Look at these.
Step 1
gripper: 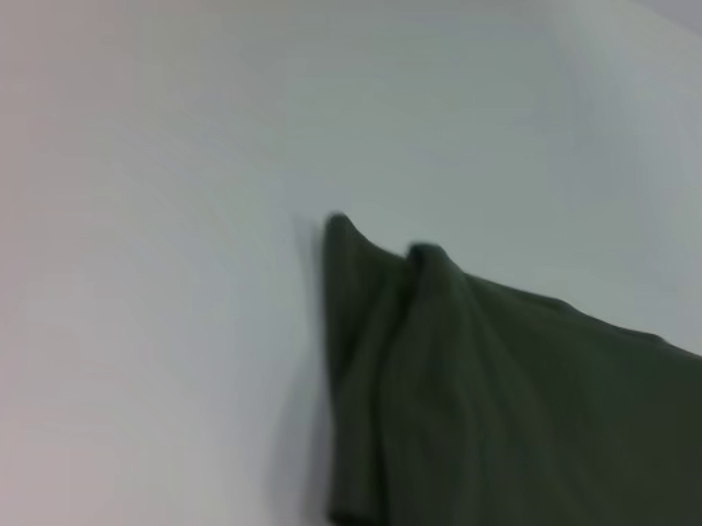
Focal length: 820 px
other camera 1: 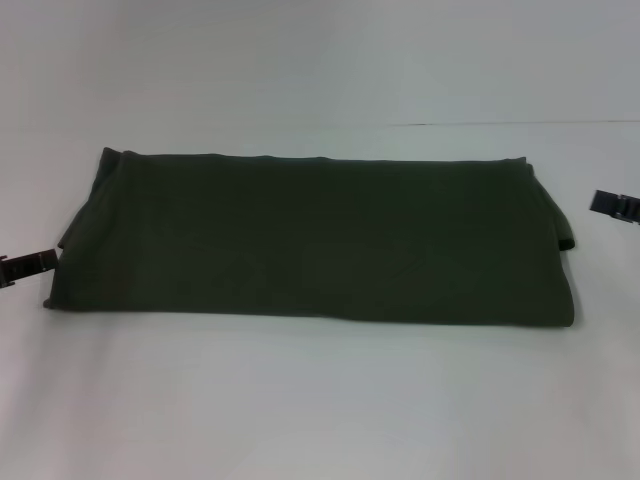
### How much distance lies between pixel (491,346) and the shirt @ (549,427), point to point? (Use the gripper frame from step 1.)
A straight line from pixel (491,346) to the shirt @ (549,427) would be 4.8 cm long.

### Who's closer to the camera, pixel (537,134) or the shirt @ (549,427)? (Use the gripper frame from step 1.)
The nearer to the camera, of pixel (537,134) and the shirt @ (549,427), is the shirt @ (549,427).

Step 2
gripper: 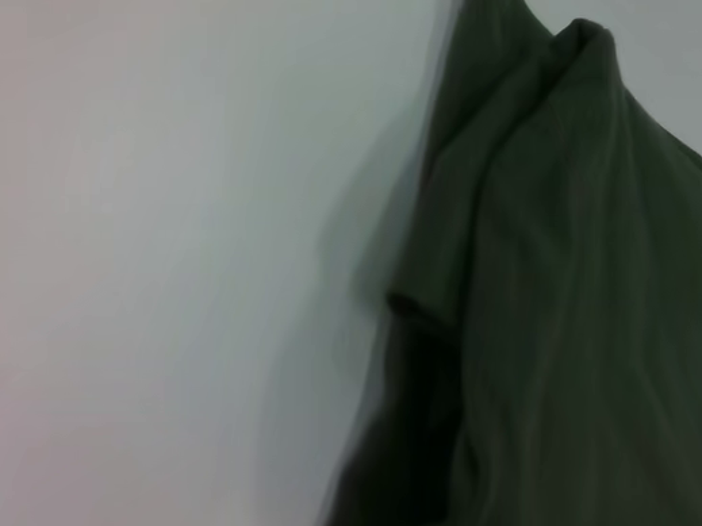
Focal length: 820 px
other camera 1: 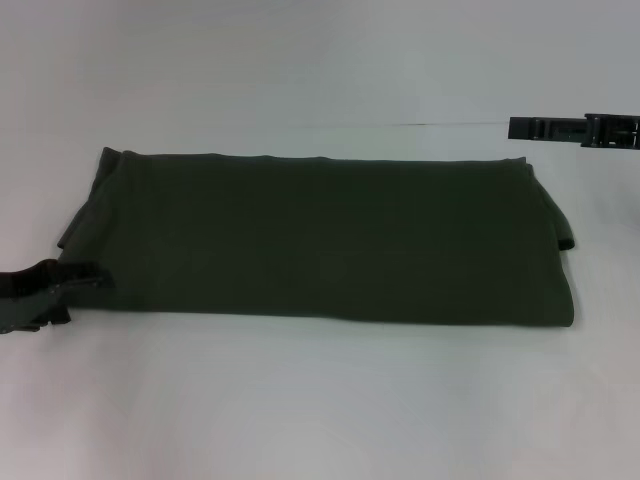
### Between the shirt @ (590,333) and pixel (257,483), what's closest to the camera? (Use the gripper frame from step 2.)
Of the shirt @ (590,333) and pixel (257,483), nearest the camera position is pixel (257,483).

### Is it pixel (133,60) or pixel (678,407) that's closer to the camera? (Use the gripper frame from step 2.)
Weighing pixel (133,60) against pixel (678,407) for camera distance, the nearer is pixel (133,60).

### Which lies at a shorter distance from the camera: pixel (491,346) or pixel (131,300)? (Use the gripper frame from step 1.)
When pixel (491,346) and pixel (131,300) are compared by distance to the camera, the closer is pixel (131,300).

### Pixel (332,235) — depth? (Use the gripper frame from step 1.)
The camera depth at pixel (332,235) is 37.4 cm.

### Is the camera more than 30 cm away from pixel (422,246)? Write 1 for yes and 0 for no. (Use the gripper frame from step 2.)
0

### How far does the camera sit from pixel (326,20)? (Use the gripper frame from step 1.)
Judging by eye, pixel (326,20) is 56.3 cm from the camera.

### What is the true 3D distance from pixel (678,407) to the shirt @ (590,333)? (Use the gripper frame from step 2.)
From pixel (678,407) to the shirt @ (590,333) it is 5.4 cm.

